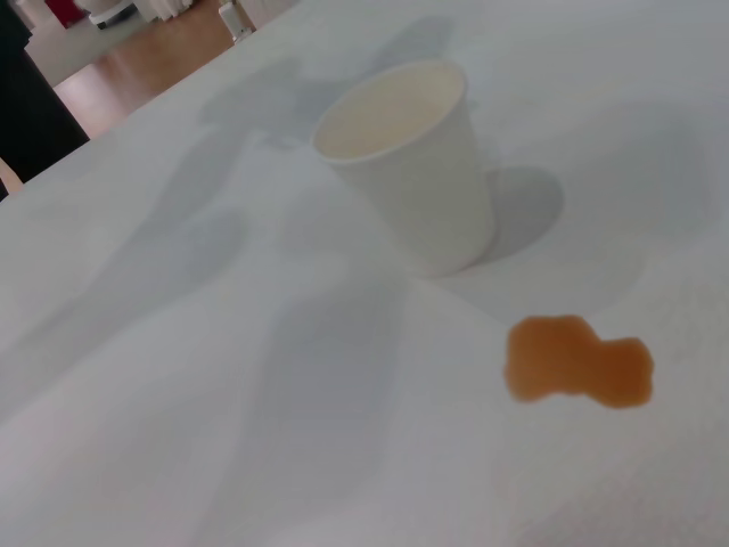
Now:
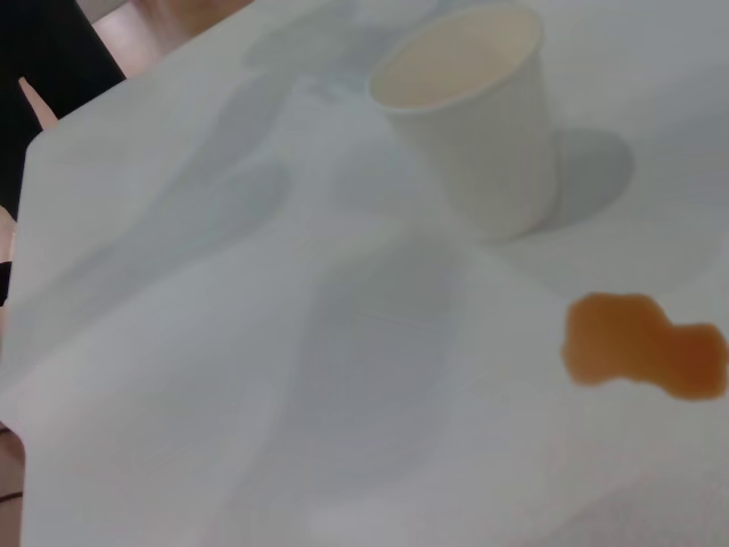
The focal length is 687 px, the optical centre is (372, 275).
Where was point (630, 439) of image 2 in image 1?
[567, 449]
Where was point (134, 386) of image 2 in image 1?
[103, 437]
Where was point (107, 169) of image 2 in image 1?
[71, 228]
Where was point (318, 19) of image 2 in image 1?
[271, 76]
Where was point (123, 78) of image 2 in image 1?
[87, 139]
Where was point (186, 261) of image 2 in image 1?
[150, 312]
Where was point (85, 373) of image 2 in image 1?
[55, 428]
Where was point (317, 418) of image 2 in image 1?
[280, 454]
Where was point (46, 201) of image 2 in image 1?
[11, 263]
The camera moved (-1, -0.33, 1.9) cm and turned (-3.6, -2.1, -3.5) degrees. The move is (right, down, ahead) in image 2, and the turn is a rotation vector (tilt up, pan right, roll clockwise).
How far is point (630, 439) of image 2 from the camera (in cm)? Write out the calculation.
Same point in image 1: (567, 449)
Lens distortion: small
Without the rotation = (567, 449) rotated by (3.6, 2.1, 3.5) degrees = (582, 418)
Disparity in x = 582 − 630 = -48 px
Pixels from centre = 582 − 372 = 210 px
Depth = (focal length × move right − pixels from centre × move ahead) / disparity = (687 × (-1) − 210 × 1.9) / (-48) = (-687 − 399) / (-48) = -1086 / (-48) = 22.6 cm
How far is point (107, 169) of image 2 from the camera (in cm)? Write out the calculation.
Same point in image 1: (71, 228)
Lens distortion: small
Without the rotation = (71, 228) rotated by (3.6, 2.1, 3.5) degrees = (103, 168)
Disparity in x = 103 − 107 = -4 px, too small to triangulate
Estimated depth ≈ 55.7 cm
